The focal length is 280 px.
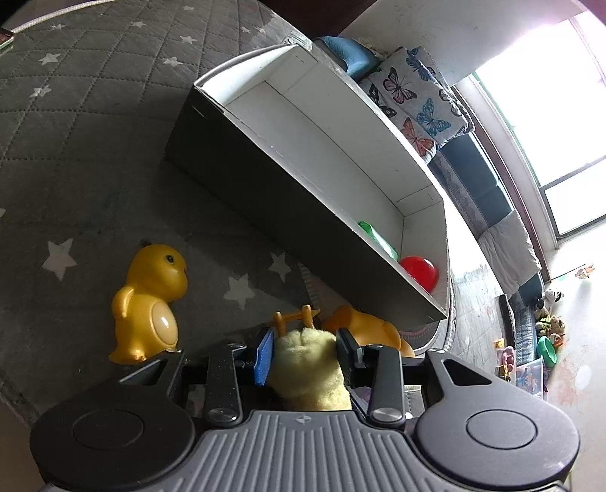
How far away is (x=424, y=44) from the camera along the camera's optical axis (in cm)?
128.8

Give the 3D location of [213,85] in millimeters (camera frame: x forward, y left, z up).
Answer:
(157, 63, 125)

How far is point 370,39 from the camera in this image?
131.0 cm

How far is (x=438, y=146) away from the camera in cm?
141.7

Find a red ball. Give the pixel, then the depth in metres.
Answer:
(420, 270), 0.269 metres

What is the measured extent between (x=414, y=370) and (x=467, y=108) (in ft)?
7.882

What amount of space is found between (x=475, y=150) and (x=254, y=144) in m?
1.910

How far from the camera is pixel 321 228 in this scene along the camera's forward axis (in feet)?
0.631

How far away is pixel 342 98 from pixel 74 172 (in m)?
0.280

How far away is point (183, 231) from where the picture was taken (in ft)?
0.609

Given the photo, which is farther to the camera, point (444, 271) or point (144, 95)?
point (444, 271)

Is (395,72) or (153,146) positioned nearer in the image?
(153,146)

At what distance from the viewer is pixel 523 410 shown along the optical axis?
0.050m

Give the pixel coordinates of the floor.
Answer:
(575, 315)

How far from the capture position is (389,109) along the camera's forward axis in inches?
52.37

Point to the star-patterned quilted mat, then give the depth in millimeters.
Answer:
(75, 151), 144 millimeters

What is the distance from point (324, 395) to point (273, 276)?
0.107 m

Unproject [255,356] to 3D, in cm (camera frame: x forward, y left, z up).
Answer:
(10.7, 1.9, -3.6)

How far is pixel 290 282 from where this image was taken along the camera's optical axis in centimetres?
22.7

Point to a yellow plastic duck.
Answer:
(147, 303)
